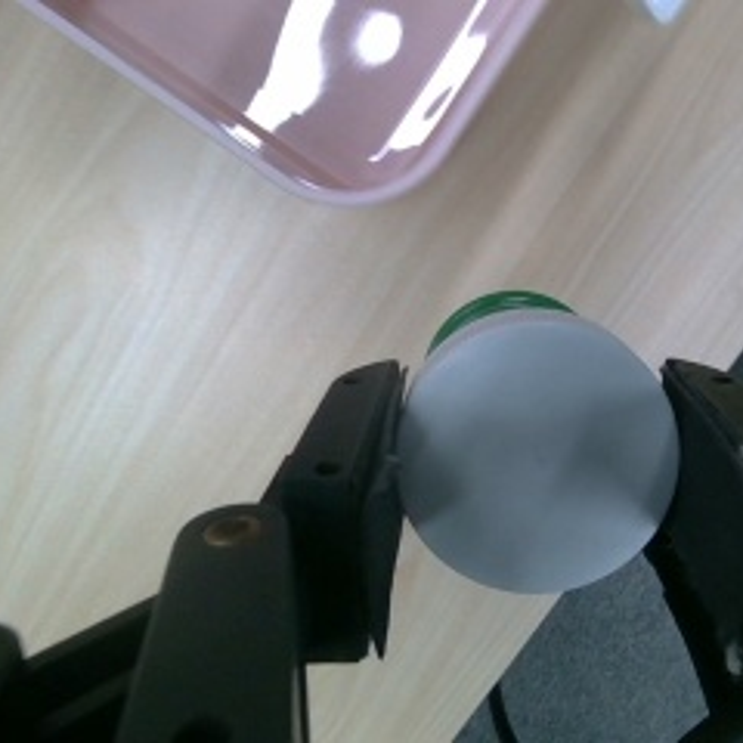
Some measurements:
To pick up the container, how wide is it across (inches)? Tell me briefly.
The container: about 1.6 inches.
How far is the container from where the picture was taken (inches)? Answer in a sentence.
The depth is 3.7 inches.
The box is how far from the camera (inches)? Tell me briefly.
10.1 inches from the camera.
